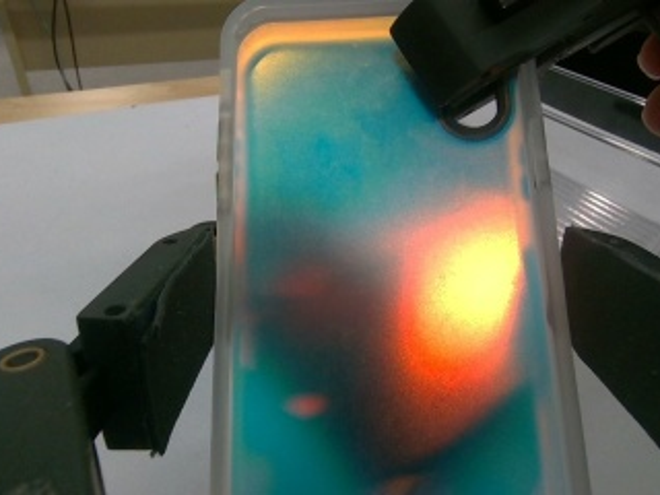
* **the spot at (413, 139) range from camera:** 4 inches
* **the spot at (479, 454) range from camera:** 3 inches
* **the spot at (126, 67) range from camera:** 52 inches
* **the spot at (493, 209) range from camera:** 3 inches
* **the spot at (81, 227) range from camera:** 10 inches
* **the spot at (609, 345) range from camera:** 3 inches
